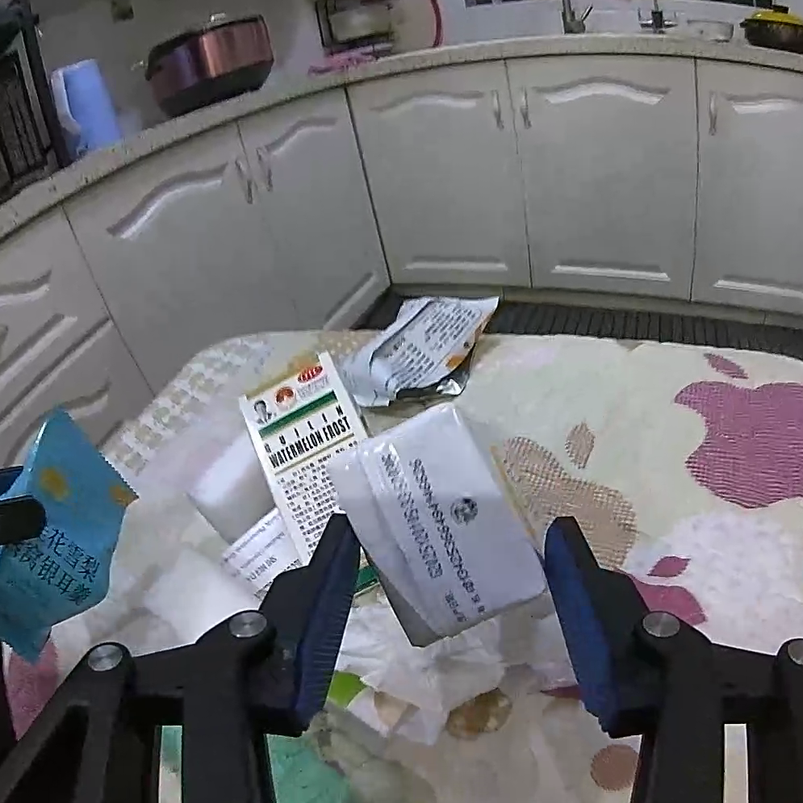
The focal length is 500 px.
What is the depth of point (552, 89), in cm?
99.3
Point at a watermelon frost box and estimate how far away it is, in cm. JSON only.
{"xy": [307, 453], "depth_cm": 20.7}
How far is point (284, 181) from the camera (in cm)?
102.7
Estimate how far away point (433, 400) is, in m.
0.348
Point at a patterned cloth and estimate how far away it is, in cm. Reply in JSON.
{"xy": [763, 558], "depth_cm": 20.5}
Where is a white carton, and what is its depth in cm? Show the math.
Position in the image: (444, 530)
Endpoints: (387, 432), (486, 618)
Apparent span = sqrt((486 - 387)**2 + (618 - 432)**2) = 211 px
Real span ~ 5.2 cm
Distance from the camera = focal length * real span / apparent span = 500 * 5.2 / 211 = 12.3 cm
